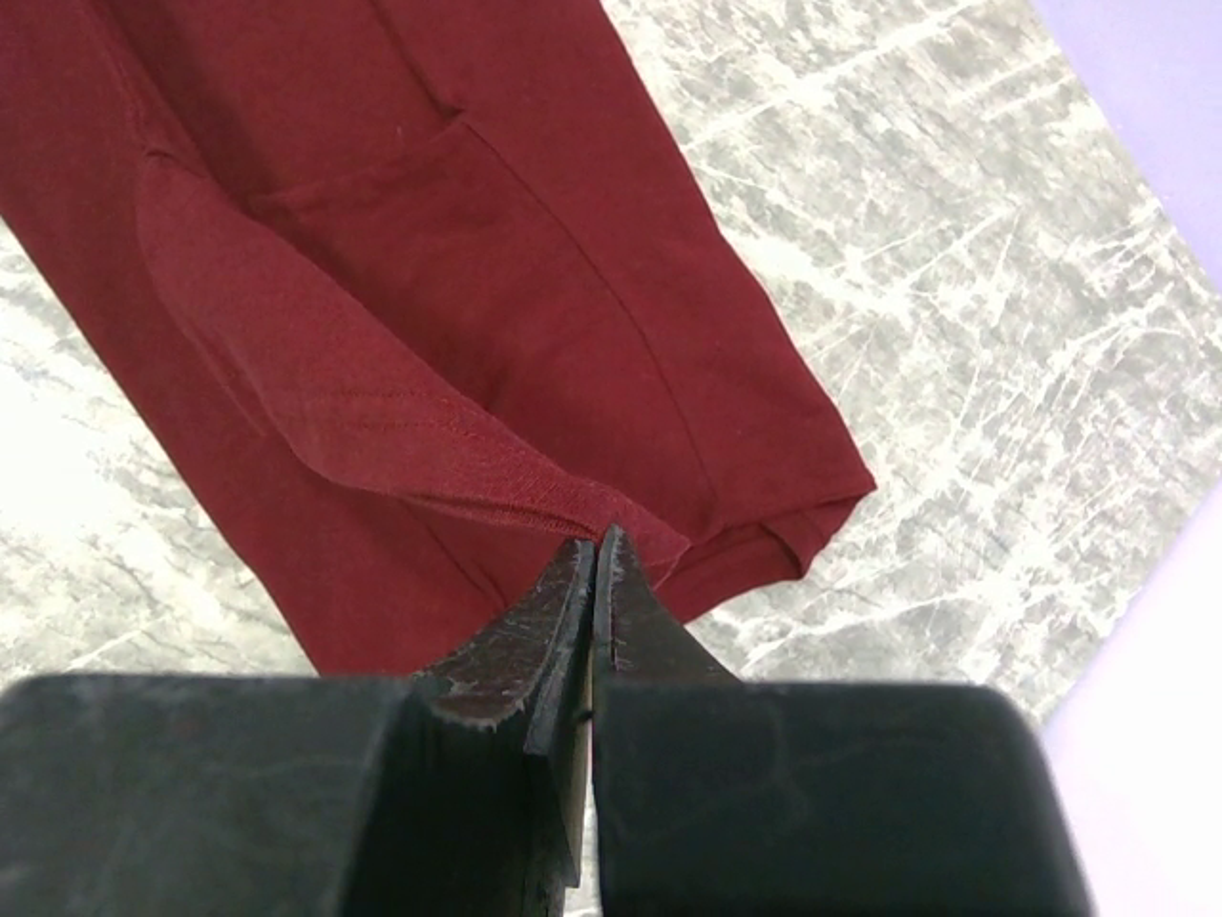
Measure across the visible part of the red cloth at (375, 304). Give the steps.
Actual size ≈ 25.7 cm
Edges: (156, 433), (667, 134)
Size in the image = √((667 − 156)² + (433 − 134)²) = 592 px
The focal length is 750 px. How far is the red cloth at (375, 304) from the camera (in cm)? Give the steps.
Distance = focal length × actual size / size in the image = 750 × 25.7 / 592 = 32.6 cm
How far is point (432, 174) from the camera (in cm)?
32.3
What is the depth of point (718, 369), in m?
0.364
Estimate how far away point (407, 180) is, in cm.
32.0
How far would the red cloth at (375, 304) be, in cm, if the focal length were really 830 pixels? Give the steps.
Distance = focal length × actual size / size in the image = 830 × 25.7 / 592 = 36.0 cm
